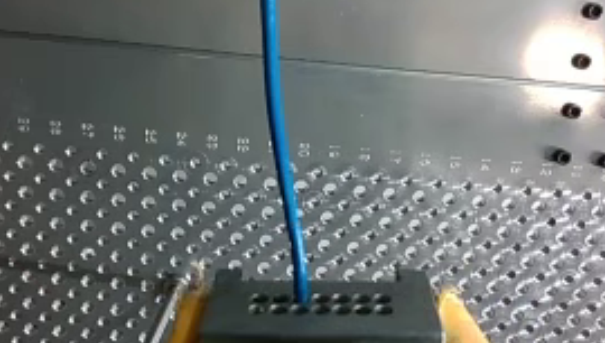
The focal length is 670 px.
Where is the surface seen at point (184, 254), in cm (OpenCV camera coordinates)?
(-8.0, 5.7, 45.8)

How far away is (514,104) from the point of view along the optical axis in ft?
1.422

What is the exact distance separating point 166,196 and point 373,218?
0.454 ft

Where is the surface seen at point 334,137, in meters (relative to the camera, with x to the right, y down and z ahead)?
(0.021, -0.022, 0.439)

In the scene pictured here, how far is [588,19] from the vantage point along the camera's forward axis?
420 mm

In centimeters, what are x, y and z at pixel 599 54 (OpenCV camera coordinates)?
(18.5, -7.2, 42.6)

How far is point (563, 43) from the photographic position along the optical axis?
425mm

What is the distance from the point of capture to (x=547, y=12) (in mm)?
420

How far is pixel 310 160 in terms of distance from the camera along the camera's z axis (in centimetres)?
44.3

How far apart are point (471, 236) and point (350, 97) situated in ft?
0.413

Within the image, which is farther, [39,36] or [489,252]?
[489,252]

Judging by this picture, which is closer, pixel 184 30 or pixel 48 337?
pixel 184 30

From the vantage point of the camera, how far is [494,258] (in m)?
0.461

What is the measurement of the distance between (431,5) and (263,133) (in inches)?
5.12

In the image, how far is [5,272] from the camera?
462 millimetres

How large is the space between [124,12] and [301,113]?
123 millimetres

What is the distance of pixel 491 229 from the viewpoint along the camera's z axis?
454mm

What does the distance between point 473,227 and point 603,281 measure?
0.329ft

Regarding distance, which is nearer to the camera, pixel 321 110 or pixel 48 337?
pixel 321 110

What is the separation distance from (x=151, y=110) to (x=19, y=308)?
17.1cm

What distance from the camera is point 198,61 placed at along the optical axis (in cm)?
42.8
